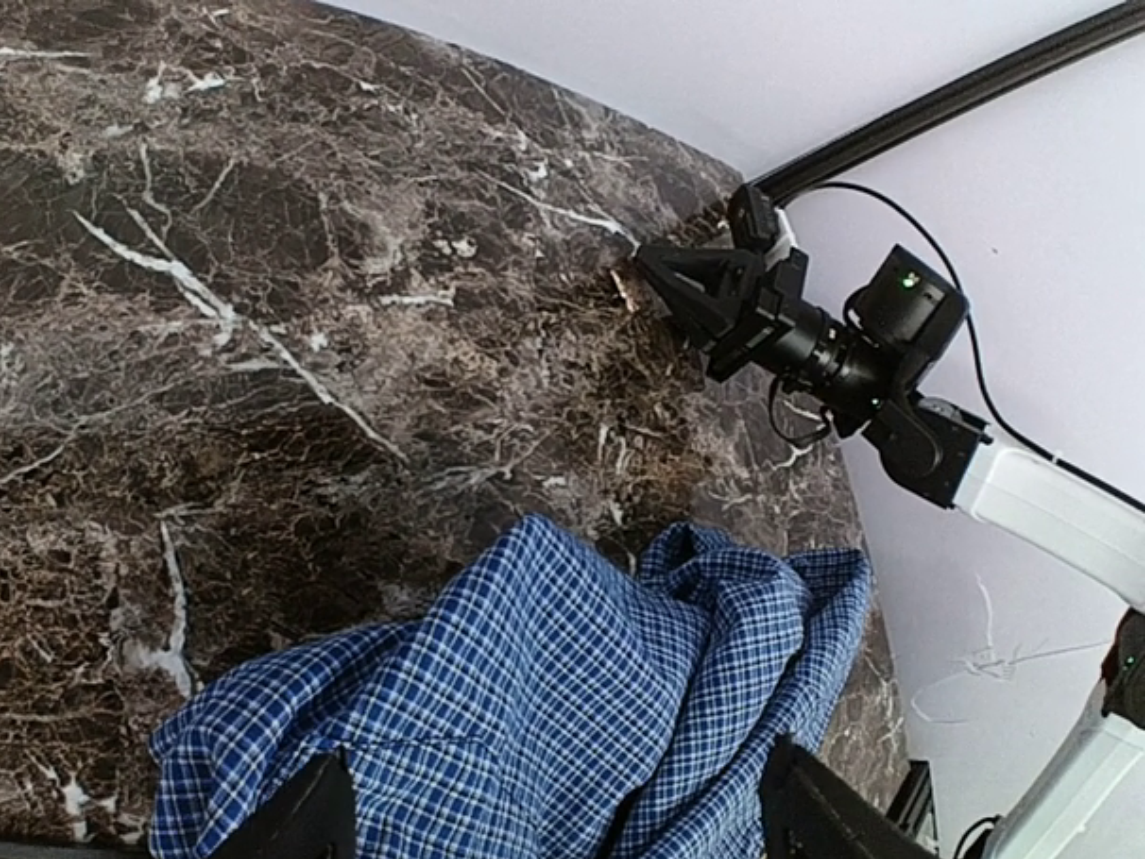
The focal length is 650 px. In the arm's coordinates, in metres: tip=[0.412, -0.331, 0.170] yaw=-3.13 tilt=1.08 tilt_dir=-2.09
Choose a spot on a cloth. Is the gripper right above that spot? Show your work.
Cloth: pixel (563, 697)
Spot straight below the gripper: (326, 763)
Error right in the image ≈ 0.095 m
Error up in the image ≈ 0.024 m
Image right, in the arm's axes = (cos(yaw), sin(yaw)) = (cos(-3.13), sin(-3.13)) = (-1.000, -0.012)
Image up, in the arm's axes = (-sin(yaw), cos(yaw)) = (0.012, -1.000)
Move = error right · image right + error up · image up = 0.095 · (-1.000, -0.012) + 0.024 · (0.012, -1.000) = (-0.095, -0.025) m
Goal = tip + move = (0.412, -0.331) + (-0.095, -0.025) = (0.317, -0.356) m
Distance to move = √((-0.095)² + (-0.025)²) = 0.098 m
Lined up (within 0.02 m)? 0.098 ≥ 0.02, so no
